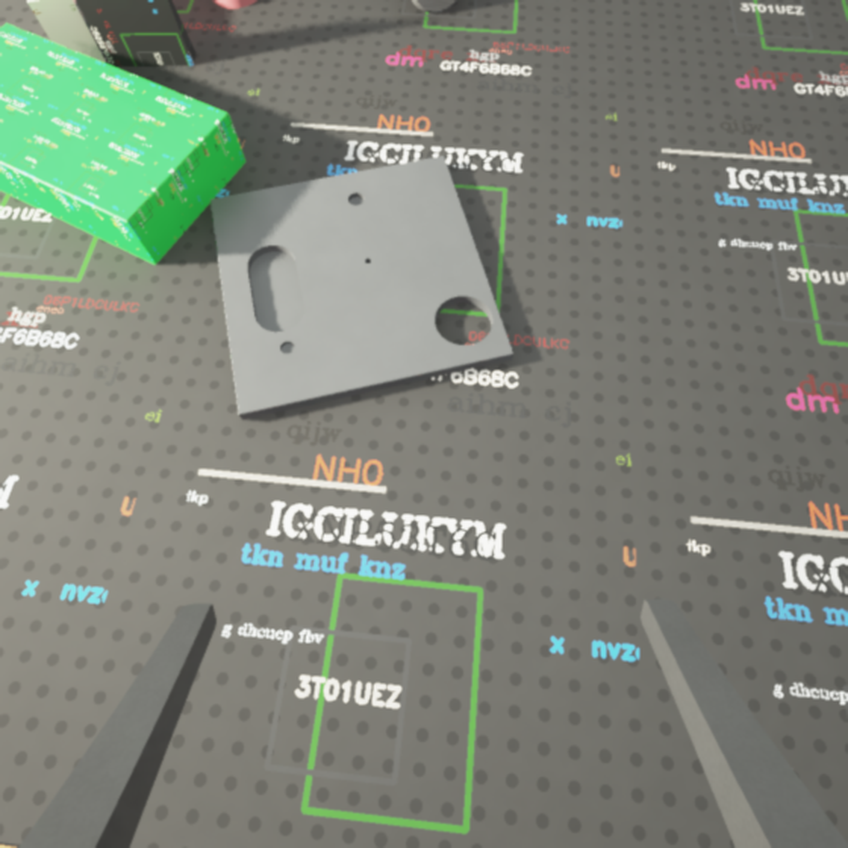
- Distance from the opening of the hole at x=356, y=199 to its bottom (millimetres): 4 millimetres
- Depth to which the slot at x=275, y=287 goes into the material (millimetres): 7 millimetres
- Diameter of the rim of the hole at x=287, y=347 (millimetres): 10 millimetres
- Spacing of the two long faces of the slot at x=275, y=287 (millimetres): 34 millimetres
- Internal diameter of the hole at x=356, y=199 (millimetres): 13 millimetres
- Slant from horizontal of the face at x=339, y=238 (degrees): 0 deg
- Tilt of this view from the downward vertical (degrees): 23 deg
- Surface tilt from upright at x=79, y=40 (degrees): 0 deg
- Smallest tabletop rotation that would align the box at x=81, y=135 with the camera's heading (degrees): 61 deg
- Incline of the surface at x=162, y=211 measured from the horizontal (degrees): 90 deg
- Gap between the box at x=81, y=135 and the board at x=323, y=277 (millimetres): 5 millimetres
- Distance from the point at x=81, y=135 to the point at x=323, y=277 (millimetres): 200 millimetres
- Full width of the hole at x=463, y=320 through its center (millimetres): 39 millimetres
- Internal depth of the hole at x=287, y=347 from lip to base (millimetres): 3 millimetres
